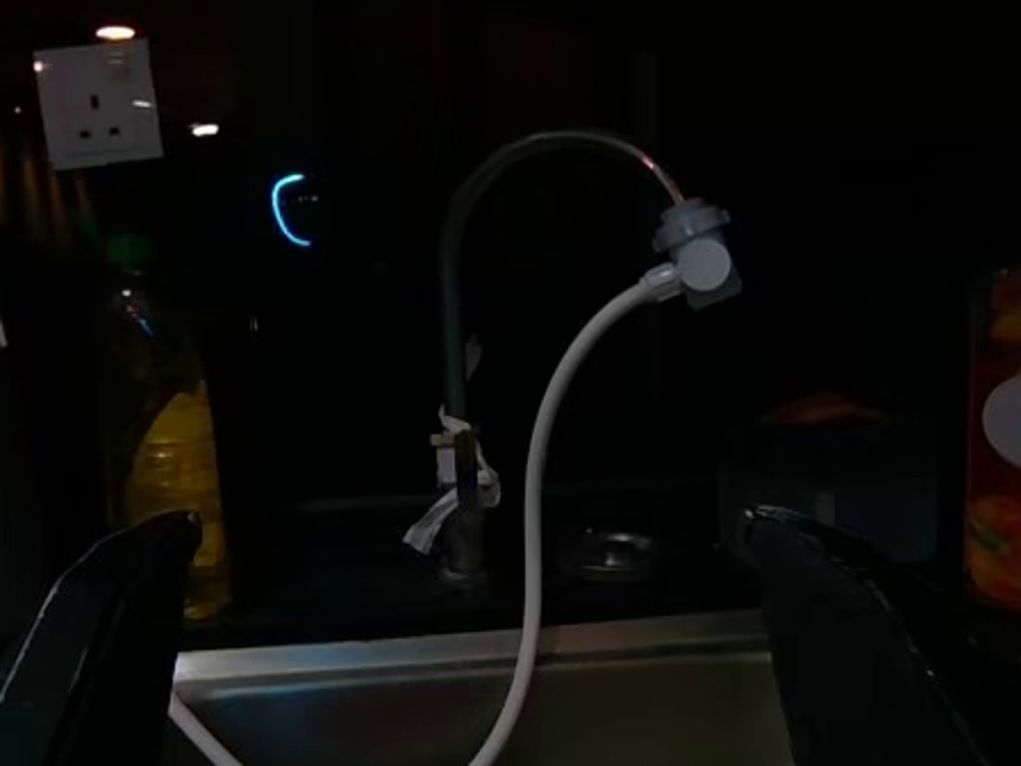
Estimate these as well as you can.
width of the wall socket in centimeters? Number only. 7.9
